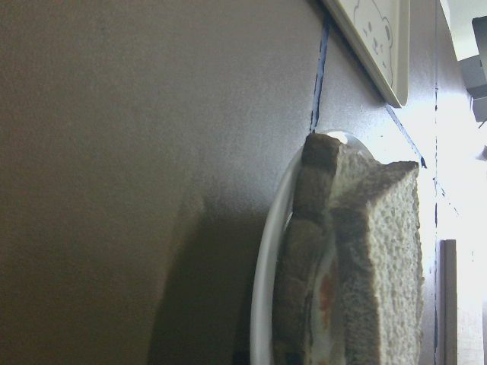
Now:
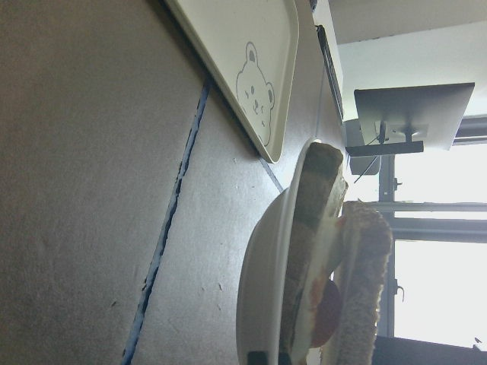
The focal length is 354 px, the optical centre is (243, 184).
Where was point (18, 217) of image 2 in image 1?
[178, 175]
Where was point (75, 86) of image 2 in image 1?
[208, 33]
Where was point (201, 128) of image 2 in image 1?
[325, 73]
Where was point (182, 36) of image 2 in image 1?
out of view
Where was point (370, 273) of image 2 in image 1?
moved
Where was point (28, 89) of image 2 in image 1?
[168, 39]
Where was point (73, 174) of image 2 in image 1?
[218, 128]
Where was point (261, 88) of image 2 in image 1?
[378, 24]
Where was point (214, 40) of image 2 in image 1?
out of view
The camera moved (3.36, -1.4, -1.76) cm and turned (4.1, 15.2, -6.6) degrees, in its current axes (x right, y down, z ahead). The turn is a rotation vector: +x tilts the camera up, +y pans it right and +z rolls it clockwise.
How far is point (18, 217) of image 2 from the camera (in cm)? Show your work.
In image 1: (178, 175)
Lens distortion: small
With the camera's turn undone = (178, 175) rotated by (-4.1, -15.2, 6.6) degrees = (74, 187)
Shift in x = 74 − 18 = 56 px
Pixels from centre = 74 − 243 = -169 px
Depth = (focal length × move right − pixels from centre × move ahead) ÷ shift = (354 × 3.36 − (-169) × (-1.76)) ÷ 56 = (1189.44 − 297.44) ÷ 56 = 892 ÷ 56 = 15.9 cm
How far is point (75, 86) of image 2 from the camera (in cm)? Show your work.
In image 1: (208, 33)
Lens distortion: small
With the camera's turn undone = (208, 33) rotated by (-4.1, -15.2, 6.6) degrees = (128, 46)
Shift in x = 128 − 75 = 53 px
Pixels from centre = 128 − 243 = -115 px
Depth = (focal length × move right − pixels from centre × move ahead) ÷ shift = (354 × 3.36 − (-115) × (-1.76)) ÷ 53 = (1189.44 − 202.4) ÷ 53 = 987.04 ÷ 53 = 18.6 cm
